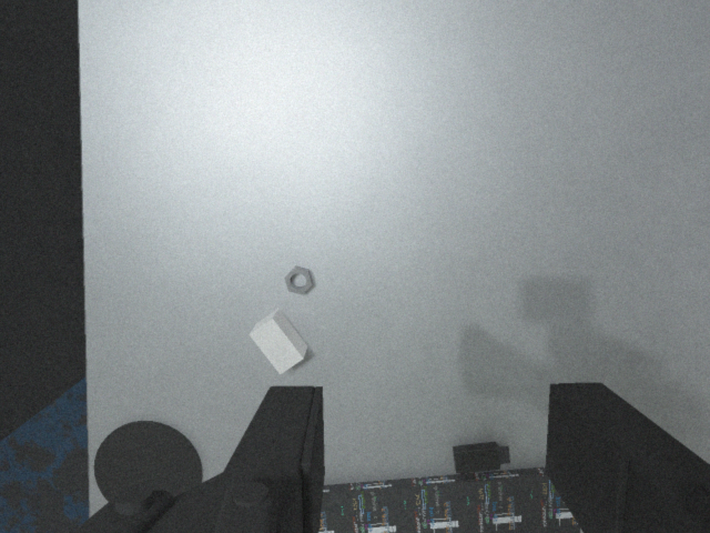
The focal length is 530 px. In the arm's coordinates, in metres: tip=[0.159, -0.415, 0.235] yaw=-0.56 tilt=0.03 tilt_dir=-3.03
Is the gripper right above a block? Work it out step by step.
Block: pixel (279, 341)
Where the gripper would land: (385, 235)
Offset right in the picture ≈ -0.082 m
Offset up in the picture ≈ -0.077 m
Picture right, in the arm's axes = (cos(yaw), sin(yaw)) = (cos(-0.56), sin(-0.56)) = (0.847, -0.531)
Picture up, in the arm's axes = (-sin(yaw), cos(yaw)) = (0.531, 0.847)
Move = offset right × picture right + offset up × picture up = -0.082 × (0.847, -0.531) + (-0.077) × (0.531, 0.847) = (-0.110, -0.022) m
New position = tip + move = (0.159, -0.415) + (-0.110, -0.022) = (0.049, -0.437) m
Distance to move = √((-0.110)² + (-0.022)²) = 0.112 m
Lined up (within 0.02 m)? 0.112 ≥ 0.02, so no
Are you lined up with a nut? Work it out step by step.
Nut: pixel (293, 285)
Where the gripper would land: (385, 235)
Offset right in the picture ≈ -0.073 m
Offset up in the picture ≈ -0.038 m
Picture right, in the arm's axes = (cos(yaw), sin(yaw)) = (cos(-0.56), sin(-0.56)) = (0.847, -0.531)
Picture up, in the arm's axes = (-sin(yaw), cos(yaw)) = (0.531, 0.847)
Move = offset right × picture right + offset up × picture up = -0.073 × (0.847, -0.531) + (-0.038) × (0.531, 0.847) = (-0.082, 0.007) m
New position = tip + move = (0.159, -0.415) + (-0.082, 0.007) = (0.077, -0.408) m
Distance to move = √((-0.082)² + 0.007²) = 0.082 m
Lined up (within 0.02 m)? 0.082 ≥ 0.02, so no
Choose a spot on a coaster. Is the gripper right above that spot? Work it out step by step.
Coaster: pixel (146, 460)
Where the gripper would land: (385, 235)
Offset right in the picture ≈ -0.203 m
Offset up in the picture ≈ -0.191 m
Picture right, in the arm's axes = (cos(yaw), sin(yaw)) = (cos(-0.56), sin(-0.56)) = (0.847, -0.531)
Picture up, in the arm's axes = (-sin(yaw), cos(yaw)) = (0.531, 0.847)
Move = offset right × picture right + offset up × picture up = -0.203 × (0.847, -0.531) + (-0.191) × (0.531, 0.847) = (-0.273, -0.054) m
New position = tip + move = (0.159, -0.415) + (-0.273, -0.054) = (-0.114, -0.469) m
Distance to move = √((-0.273)² + (-0.054)²) = 0.278 m
Lined up (within 0.02 m)? 0.278 ≥ 0.02, so no
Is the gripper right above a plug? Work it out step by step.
Plug: pixel (479, 456)
Where the gripper would land: (385, 235)
Offset right in the picture ≈ 0.078 m
Offset up in the picture ≈ -0.184 m
Picture right, in the arm's axes = (cos(yaw), sin(yaw)) = (cos(-0.56), sin(-0.56)) = (0.847, -0.531)
Picture up, in the arm's axes = (-sin(yaw), cos(yaw)) = (0.531, 0.847)
Move = offset right × picture right + offset up × picture up = 0.078 × (0.847, -0.531) + (-0.184) × (0.531, 0.847) = (-0.032, -0.197) m
New position = tip + move = (0.159, -0.415) + (-0.032, -0.197) = (0.127, -0.612) m
Distance to move = √((-0.032)² + (-0.197)²) = 0.200 m
Lined up (within 0.02 m)? 0.200 ≥ 0.02, so no
